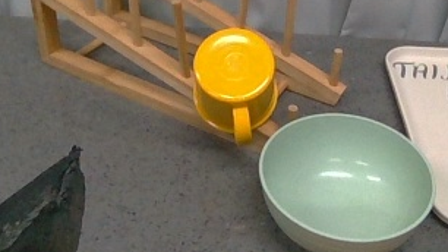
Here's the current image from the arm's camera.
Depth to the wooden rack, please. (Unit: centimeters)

57.9 centimeters.

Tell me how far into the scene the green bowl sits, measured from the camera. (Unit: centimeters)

50.2 centimeters.

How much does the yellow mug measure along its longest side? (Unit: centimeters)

9.4 centimeters.

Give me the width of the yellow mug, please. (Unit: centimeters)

6.6 centimeters.

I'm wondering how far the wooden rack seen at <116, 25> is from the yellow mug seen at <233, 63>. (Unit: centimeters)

16.3 centimeters.

